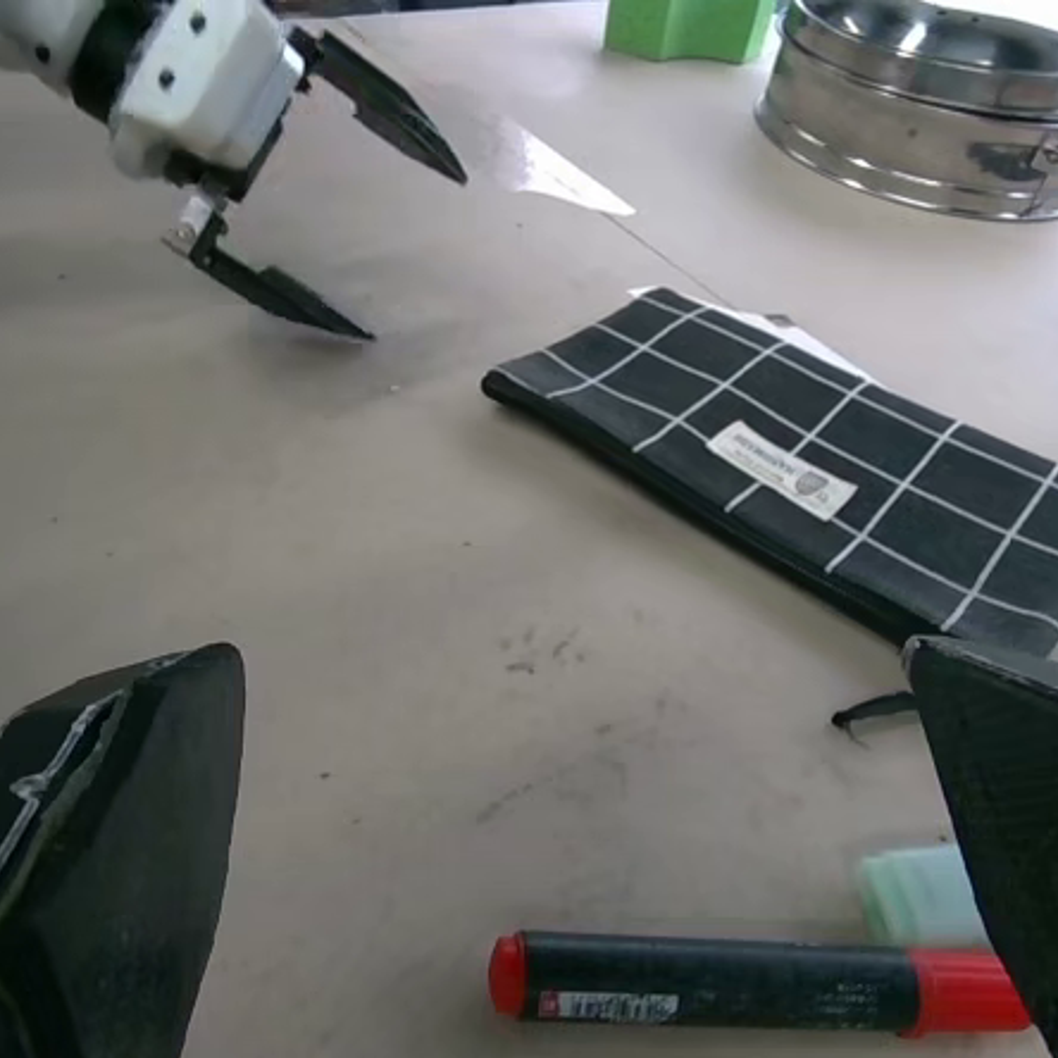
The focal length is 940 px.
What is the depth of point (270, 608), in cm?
27.2
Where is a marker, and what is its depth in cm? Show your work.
Pixel: (756, 982)
Opposite edges: (758, 1028), (761, 942)
Size in the image = √((761 − 758)² + (1028 − 942)²) = 86 px
Physical size ≈ 1.7 cm
Depth = focal length × physical size / size in the image = 940 × 1.7 / 86 = 18.6 cm
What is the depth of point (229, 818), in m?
0.095
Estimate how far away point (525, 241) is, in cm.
45.2
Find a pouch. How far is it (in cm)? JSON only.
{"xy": [816, 473], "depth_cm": 33.3}
